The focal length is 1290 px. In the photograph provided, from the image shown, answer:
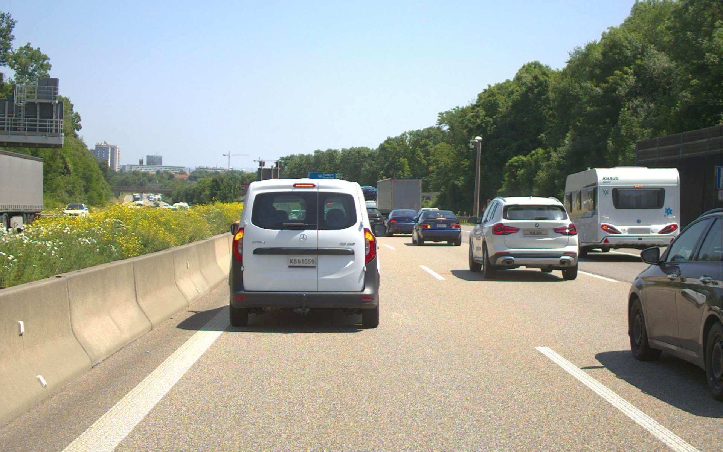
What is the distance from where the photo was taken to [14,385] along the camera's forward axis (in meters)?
8.87

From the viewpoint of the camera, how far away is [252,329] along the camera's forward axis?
1507 cm

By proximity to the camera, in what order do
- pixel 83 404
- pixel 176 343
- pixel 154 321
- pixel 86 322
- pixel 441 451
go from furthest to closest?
pixel 154 321 → pixel 176 343 → pixel 86 322 → pixel 83 404 → pixel 441 451

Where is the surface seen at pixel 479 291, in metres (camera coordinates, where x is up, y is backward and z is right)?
(-1.21, -22.44, 2.09)

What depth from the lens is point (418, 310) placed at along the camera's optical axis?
18400mm

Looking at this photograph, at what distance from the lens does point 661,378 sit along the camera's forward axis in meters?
11.5

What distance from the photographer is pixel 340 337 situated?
14.6 meters

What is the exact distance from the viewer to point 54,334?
410 inches

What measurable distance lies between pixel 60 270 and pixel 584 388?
16.7 ft

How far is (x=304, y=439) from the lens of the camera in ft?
27.2

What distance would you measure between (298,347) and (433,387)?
3.19 m

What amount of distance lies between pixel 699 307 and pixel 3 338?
5481mm

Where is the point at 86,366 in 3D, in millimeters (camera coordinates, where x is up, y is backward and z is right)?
(-1215, -10879, -2304)

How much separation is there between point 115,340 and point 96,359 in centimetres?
107

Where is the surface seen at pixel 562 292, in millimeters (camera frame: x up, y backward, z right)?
(-1227, -22613, 3565)

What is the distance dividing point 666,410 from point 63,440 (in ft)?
14.5

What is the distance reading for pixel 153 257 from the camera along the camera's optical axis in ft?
59.3

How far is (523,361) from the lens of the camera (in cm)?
1256

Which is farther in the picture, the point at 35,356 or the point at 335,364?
the point at 335,364

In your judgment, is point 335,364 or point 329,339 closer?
point 335,364

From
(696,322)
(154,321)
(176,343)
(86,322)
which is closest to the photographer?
(696,322)

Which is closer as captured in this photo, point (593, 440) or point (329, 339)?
point (593, 440)

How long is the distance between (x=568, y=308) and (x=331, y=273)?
5.63m
